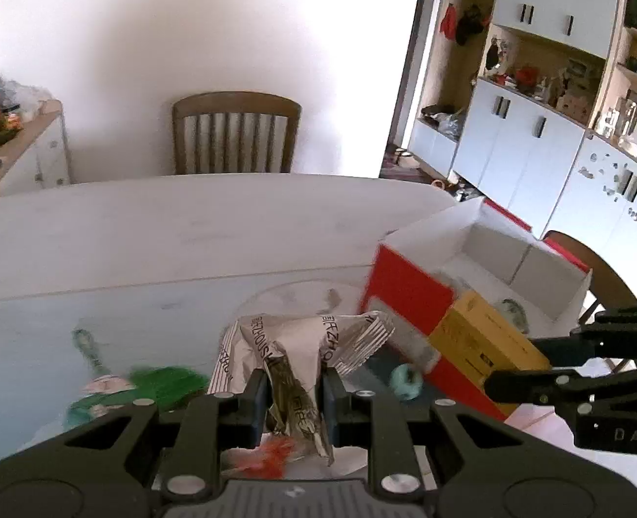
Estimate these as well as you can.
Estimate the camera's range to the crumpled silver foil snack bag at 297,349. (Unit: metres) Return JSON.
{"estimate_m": 0.144}
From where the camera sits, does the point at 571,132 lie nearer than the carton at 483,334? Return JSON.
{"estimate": false}
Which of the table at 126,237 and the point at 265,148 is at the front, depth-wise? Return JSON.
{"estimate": "table at 126,237"}
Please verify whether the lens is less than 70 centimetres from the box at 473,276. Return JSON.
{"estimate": true}
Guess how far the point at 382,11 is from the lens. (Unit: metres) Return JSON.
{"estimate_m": 1.155}
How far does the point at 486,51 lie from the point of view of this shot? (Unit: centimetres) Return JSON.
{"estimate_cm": 220.5}
